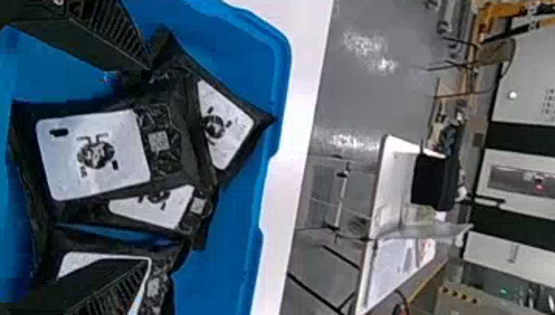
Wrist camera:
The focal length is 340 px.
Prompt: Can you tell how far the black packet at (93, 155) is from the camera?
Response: 0.241 metres

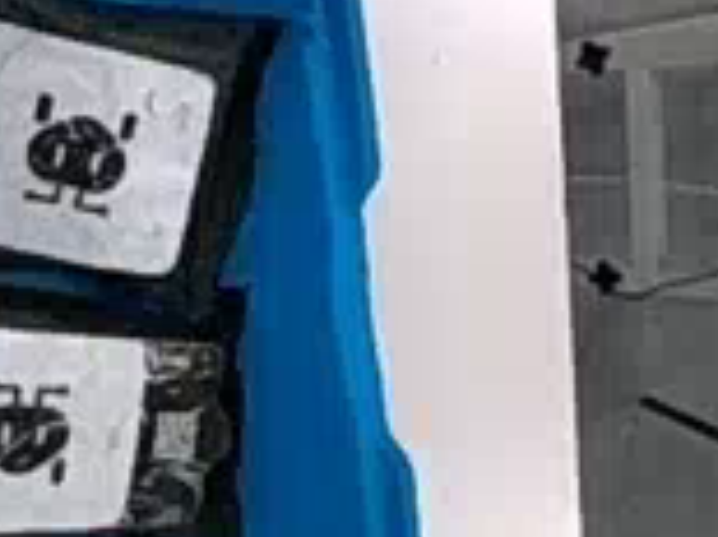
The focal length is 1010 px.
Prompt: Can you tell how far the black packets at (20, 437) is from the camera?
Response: 0.265 metres

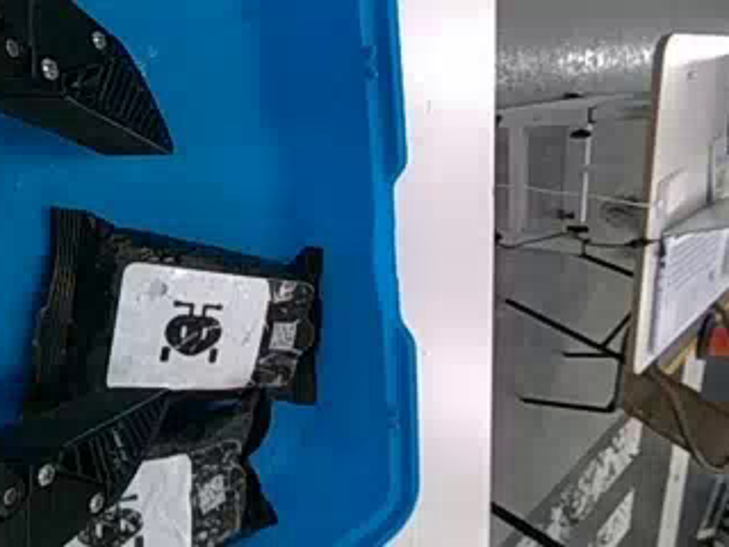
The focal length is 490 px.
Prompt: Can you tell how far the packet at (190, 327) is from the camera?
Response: 0.208 metres

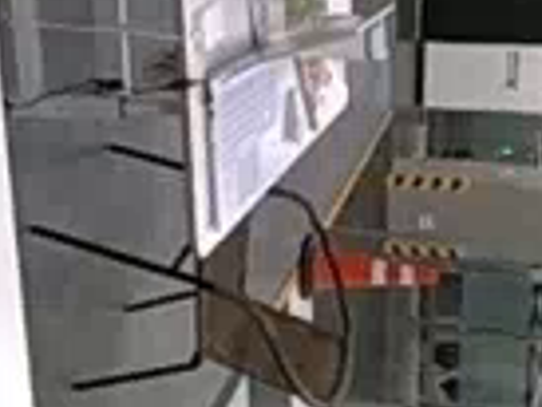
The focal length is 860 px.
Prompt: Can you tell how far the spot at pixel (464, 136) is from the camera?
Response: 10.569 metres

